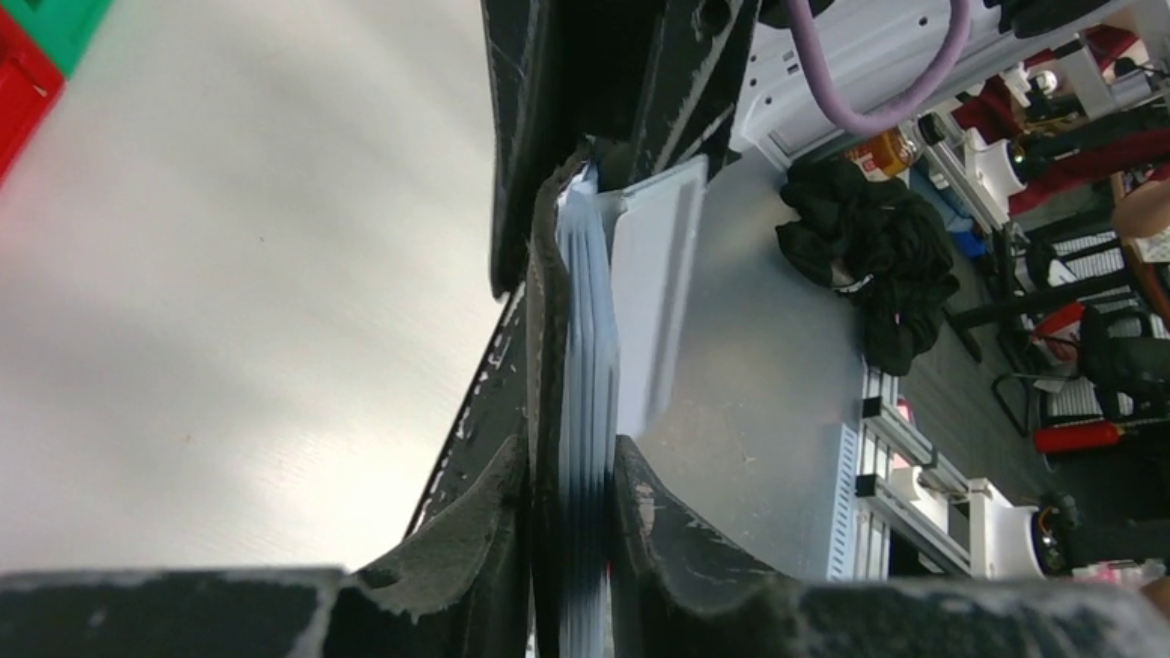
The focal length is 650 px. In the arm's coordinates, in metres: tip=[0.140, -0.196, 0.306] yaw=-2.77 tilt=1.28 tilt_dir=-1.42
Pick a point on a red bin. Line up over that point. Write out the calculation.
Red bin: at (11, 89)
Where the gripper would land: (263, 529)
Error right in the picture ≈ -0.154 m
Error up in the picture ≈ 0.202 m
Picture right, in the arm's axes = (cos(yaw), sin(yaw)) = (cos(-2.77), sin(-2.77)) = (-0.932, -0.363)
Picture up, in the arm's axes = (-sin(yaw), cos(yaw)) = (0.363, -0.932)
Move = error right × picture right + error up × picture up = -0.154 × (-0.932, -0.363) + 0.202 × (0.363, -0.932) = (0.217, -0.132) m
New position = tip + move = (0.140, -0.196) + (0.217, -0.132) = (0.357, -0.328) m
Length of the move = √(0.217² + (-0.132)²) = 0.254 m
Lined up before moving (within 0.02 m)? 0.254 ≥ 0.02, so no
